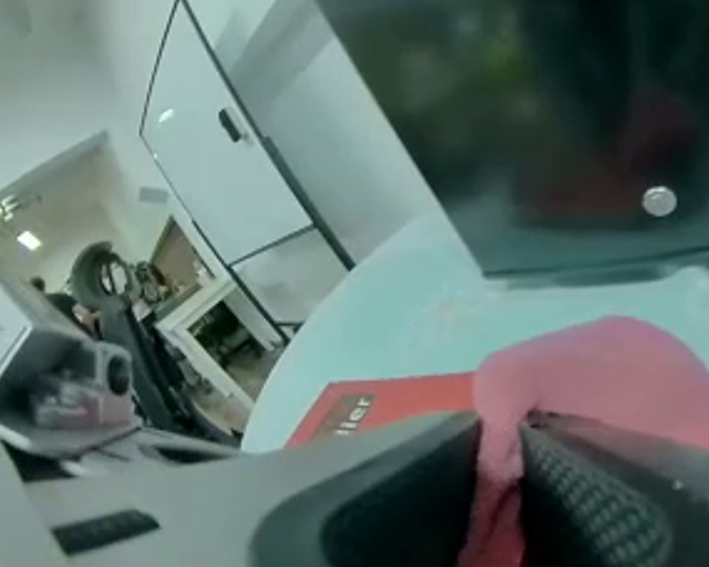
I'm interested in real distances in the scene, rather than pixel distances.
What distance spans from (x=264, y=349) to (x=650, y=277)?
3.334 meters

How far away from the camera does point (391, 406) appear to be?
28.5 centimetres

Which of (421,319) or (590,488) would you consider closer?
(590,488)

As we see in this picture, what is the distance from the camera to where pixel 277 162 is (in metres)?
1.190

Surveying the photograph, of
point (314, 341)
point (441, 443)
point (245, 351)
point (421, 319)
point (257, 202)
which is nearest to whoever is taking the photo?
point (441, 443)

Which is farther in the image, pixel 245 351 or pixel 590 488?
pixel 245 351

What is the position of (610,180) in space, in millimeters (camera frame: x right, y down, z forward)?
(163, -66, 198)

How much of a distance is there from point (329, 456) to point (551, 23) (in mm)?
233

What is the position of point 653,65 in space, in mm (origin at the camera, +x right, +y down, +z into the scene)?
(153, -118, 135)

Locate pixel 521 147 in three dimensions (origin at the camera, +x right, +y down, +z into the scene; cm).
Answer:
(11.3, -9.6, 23.4)

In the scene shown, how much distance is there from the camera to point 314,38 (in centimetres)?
112.4

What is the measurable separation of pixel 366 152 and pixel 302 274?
46.10 inches

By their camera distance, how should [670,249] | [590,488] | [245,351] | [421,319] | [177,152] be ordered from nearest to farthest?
[590,488] → [670,249] → [421,319] → [177,152] → [245,351]

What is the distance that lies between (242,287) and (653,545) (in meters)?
2.410

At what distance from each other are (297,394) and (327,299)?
0.950ft

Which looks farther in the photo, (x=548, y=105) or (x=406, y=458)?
(x=548, y=105)

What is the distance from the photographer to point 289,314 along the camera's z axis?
2.731m

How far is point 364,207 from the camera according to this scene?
4.897 ft

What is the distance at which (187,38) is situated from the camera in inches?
44.15

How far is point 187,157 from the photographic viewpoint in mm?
1678

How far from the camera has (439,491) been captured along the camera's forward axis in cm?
8.9

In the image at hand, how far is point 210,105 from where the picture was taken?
126.0 cm

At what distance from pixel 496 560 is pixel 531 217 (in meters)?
0.240
